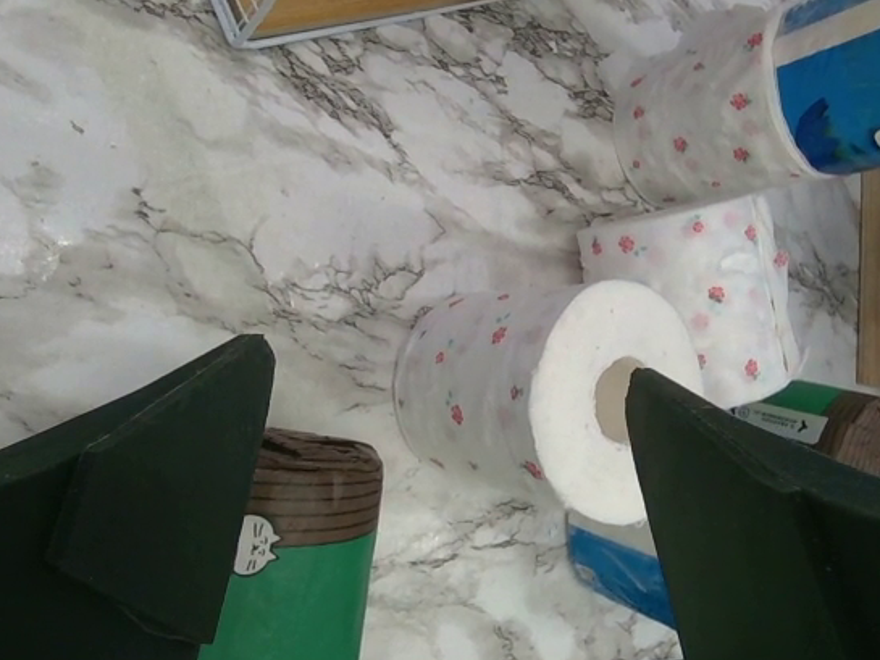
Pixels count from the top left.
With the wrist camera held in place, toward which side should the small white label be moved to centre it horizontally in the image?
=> left
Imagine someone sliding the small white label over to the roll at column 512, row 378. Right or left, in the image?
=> left
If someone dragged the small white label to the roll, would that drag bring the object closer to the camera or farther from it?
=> closer
